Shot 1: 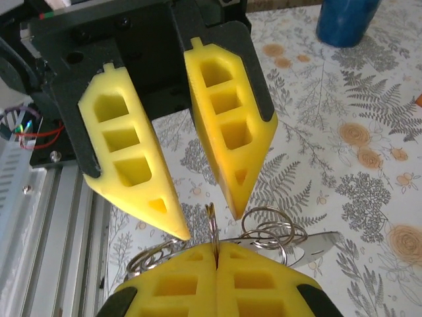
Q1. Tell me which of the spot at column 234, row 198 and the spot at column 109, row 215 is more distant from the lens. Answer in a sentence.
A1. The spot at column 109, row 215 sits farther back.

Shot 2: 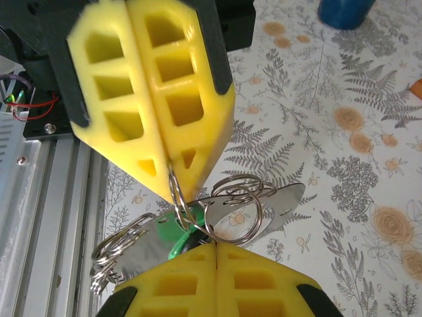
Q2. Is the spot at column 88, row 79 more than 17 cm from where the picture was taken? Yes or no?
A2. no

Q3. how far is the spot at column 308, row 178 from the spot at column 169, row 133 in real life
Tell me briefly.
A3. Around 26 cm.

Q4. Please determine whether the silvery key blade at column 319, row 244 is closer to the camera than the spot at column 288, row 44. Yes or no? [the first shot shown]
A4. yes

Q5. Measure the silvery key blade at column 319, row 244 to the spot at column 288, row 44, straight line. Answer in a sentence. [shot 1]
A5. That's roughly 36 cm.

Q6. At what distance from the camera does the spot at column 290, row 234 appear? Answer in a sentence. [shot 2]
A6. That's 27 cm.

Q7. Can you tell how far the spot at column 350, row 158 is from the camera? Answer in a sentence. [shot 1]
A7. It's 32 cm away.

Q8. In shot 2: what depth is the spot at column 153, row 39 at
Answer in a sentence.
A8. It's 8 cm away.

